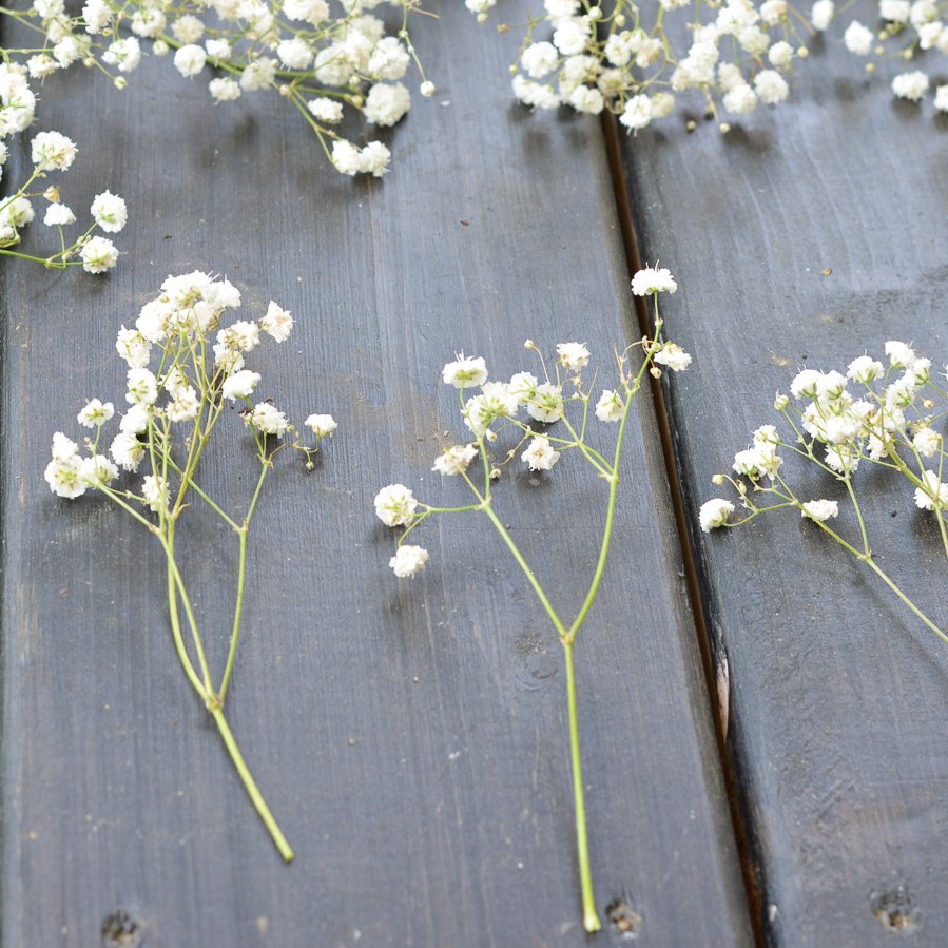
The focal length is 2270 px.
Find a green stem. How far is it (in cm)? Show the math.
Pixel: (578, 792)
Opposite edges: (565, 640), (591, 931)
Size in pixels = √((591 − 565)² + (931 − 640)²) = 292 px
True size ≈ 5.1 cm
Depth = focal length × true size ÷ size in pixels = 2270 × 5.1 ÷ 292 = 39.6 cm
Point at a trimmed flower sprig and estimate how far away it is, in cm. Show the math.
Pixel: (542, 447)
Opposite edges: (584, 926), (641, 271)
Size in pixels = √((641 − 584)² + (926 − 271)²) = 657 px
True size ≈ 12.7 cm
Depth = focal length × true size ÷ size in pixels = 2270 × 12.7 ÷ 657 = 43.9 cm
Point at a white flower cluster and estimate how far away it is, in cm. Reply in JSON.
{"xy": [862, 474], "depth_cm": 44.2}
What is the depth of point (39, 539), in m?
0.424
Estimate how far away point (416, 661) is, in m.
0.414
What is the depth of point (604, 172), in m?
0.480
